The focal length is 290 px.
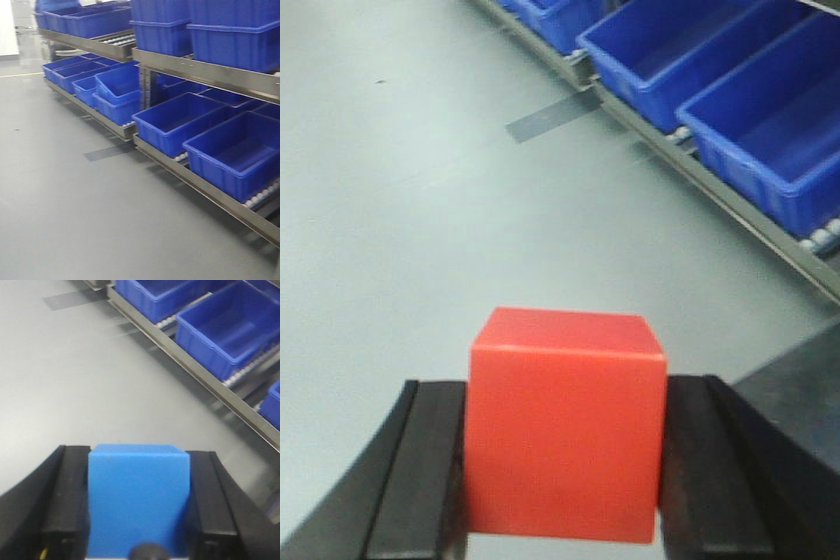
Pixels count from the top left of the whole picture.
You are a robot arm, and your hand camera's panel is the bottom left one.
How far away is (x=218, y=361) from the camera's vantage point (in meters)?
1.232

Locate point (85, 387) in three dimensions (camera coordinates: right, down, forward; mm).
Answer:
(-268, -162, 1401)

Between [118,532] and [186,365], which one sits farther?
[186,365]

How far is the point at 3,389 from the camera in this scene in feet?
4.507

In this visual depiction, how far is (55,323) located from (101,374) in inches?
19.17

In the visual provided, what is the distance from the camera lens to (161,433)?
1373 mm

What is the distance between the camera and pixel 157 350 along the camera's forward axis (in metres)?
1.728

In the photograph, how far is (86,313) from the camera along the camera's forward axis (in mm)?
1756

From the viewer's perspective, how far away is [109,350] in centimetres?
159.4

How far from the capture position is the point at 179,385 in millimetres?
1586

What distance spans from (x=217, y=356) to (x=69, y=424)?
0.719 metres

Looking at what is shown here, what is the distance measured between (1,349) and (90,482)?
1.623 m

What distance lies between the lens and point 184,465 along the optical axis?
0.348 feet

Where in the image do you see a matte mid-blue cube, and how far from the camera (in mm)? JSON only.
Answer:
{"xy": [139, 507], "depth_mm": 108}

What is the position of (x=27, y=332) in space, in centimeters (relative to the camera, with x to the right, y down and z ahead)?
(-64.0, -49.5, 160.0)

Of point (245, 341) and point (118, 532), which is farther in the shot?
point (245, 341)

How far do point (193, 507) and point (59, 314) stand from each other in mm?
1822

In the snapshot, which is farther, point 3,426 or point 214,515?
point 3,426
